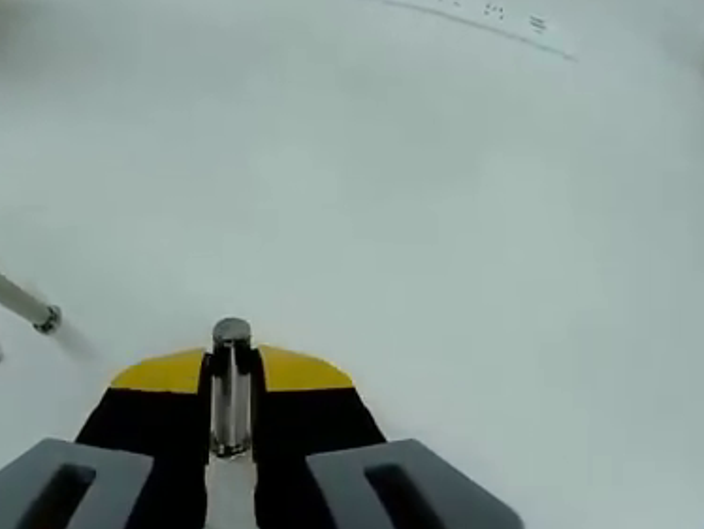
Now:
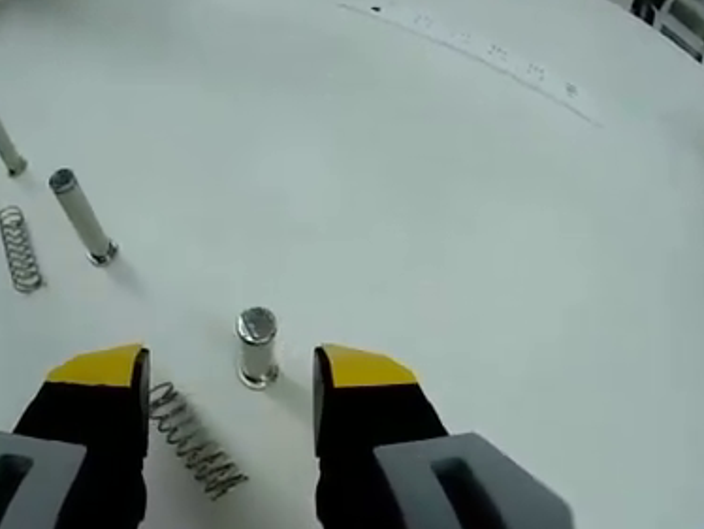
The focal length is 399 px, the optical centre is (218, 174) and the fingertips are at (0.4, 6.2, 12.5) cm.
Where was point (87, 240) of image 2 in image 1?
[25, 313]
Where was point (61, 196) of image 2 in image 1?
out of view
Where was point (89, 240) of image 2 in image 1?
[27, 312]
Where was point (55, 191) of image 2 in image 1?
out of view
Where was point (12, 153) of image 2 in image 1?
out of view
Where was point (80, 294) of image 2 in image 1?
[33, 363]
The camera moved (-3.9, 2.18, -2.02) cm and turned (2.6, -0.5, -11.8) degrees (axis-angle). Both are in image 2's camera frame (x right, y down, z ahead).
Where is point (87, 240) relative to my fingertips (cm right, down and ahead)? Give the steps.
Match in image 1: (25, 313)
Lens distortion: too large to triangulate
Estimated depth ≈ 18.2 cm
Right of the camera ≈ -6.3 cm
Down from the camera ≈ 3.1 cm
Offset = (right, down, depth) - fingertips = (-6.3, 3.1, 18.2) - (0.4, 6.2, 12.5) = (-6.7, -3.1, 5.7) cm
Between the fingers? no
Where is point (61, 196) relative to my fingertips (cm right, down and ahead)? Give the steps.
Match in image 1: out of view, so can't triangulate
Estimated depth ≈ 15.7 cm
Right of the camera ≈ -6.5 cm
Down from the camera ≈ 0.9 cm
Offset = (right, down, depth) - fingertips = (-6.5, 0.9, 15.7) - (0.4, 6.2, 12.5) = (-6.9, -5.3, 3.2) cm
Between the fingers? no
